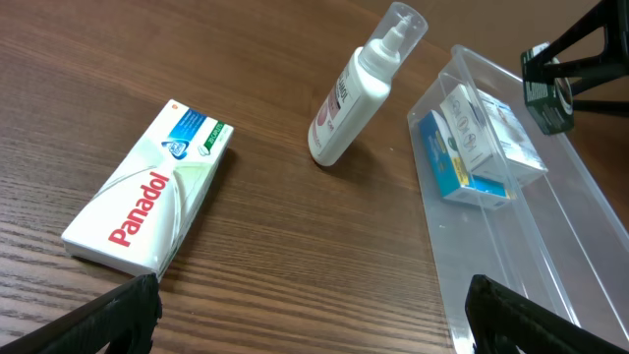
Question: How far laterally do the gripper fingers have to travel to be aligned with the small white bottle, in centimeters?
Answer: right by 3.2 cm

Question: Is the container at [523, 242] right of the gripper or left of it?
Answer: right

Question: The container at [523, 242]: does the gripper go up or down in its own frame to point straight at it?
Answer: down

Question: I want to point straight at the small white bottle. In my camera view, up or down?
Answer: up

